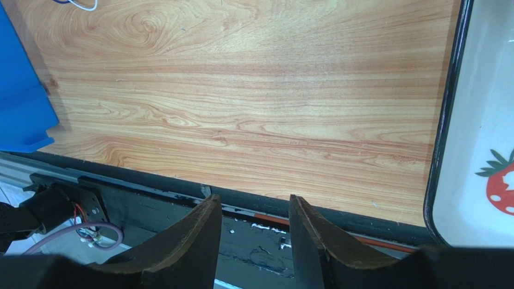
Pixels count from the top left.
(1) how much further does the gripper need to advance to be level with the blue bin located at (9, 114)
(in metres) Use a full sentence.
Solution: The forward offset of the blue bin from the gripper's fingertips along the tool axis is 0.199 metres.
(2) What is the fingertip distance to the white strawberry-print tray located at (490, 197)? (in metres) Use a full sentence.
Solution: The separation between the fingertips and the white strawberry-print tray measures 0.164 metres.
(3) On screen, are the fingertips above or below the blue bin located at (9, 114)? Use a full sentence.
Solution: In the image, the fingertips are below the blue bin located at (9, 114).
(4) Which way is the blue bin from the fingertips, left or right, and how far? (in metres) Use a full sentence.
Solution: Laterally, the blue bin lies away from the gripper tips by 0.304 metres left.
